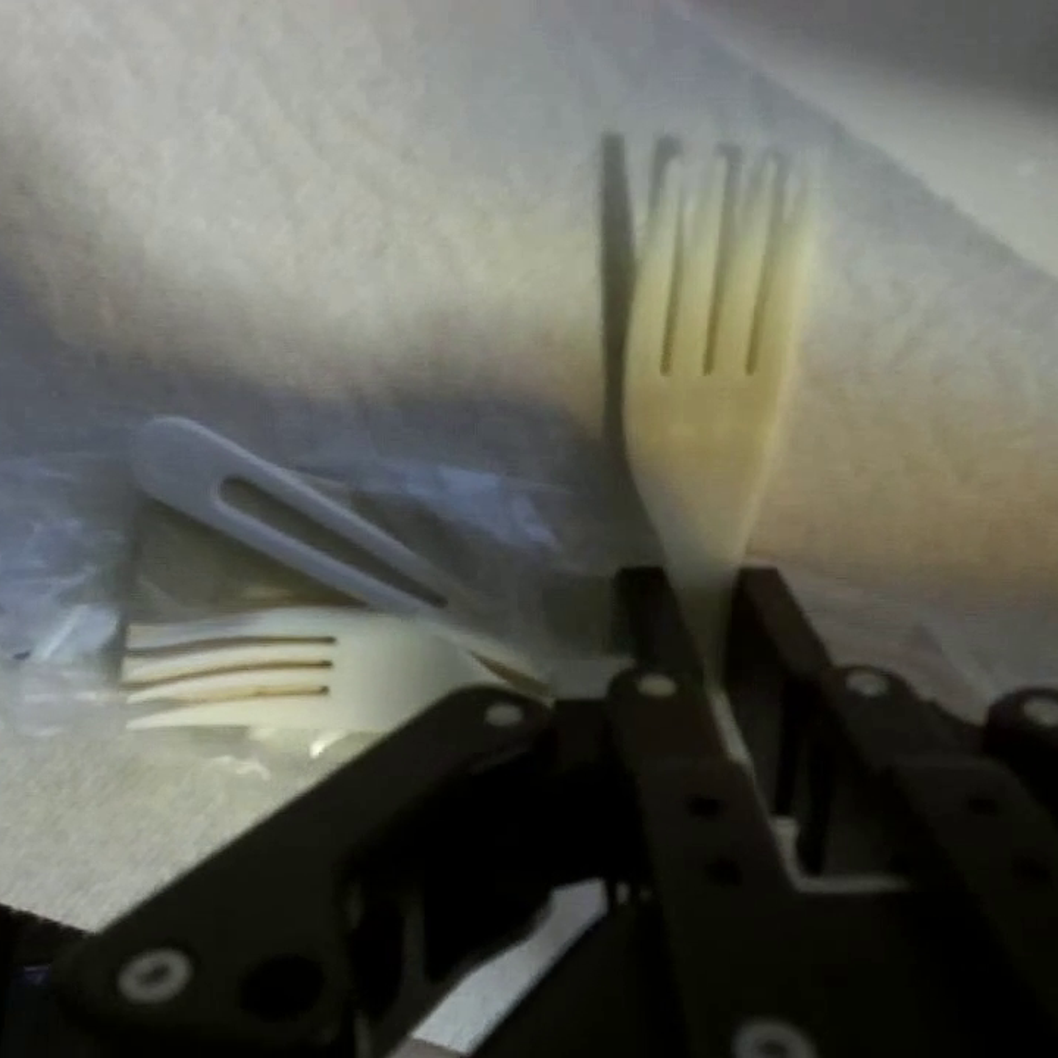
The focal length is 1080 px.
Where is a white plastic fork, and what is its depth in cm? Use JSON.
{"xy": [301, 666], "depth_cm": 15.1}
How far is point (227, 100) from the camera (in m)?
0.119
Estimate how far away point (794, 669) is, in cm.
13.6
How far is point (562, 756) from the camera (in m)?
0.122
